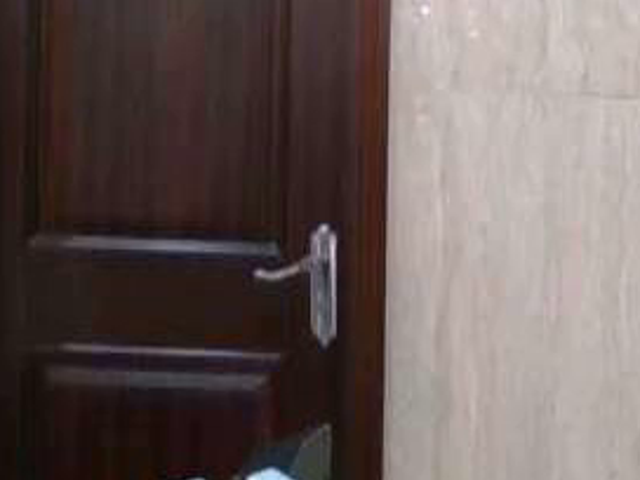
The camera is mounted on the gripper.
> How far back from pixel (389, 182) is pixel (24, 448) along the optical axis?
approx. 0.22 metres
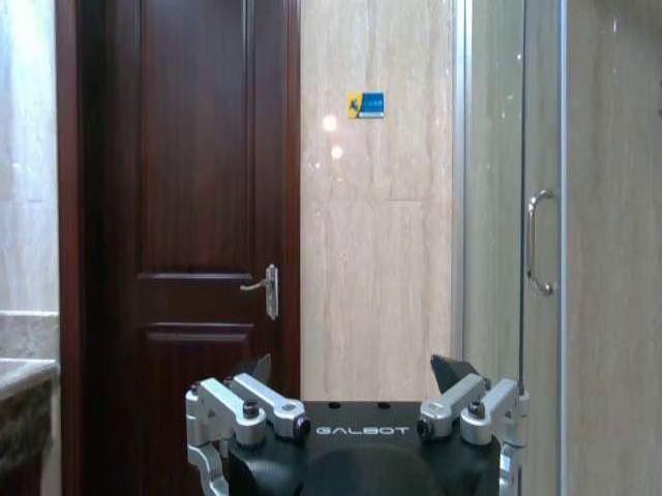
> How far back from pixel (493, 240) is pixel (426, 241) along the optical axis?
approx. 0.25 metres
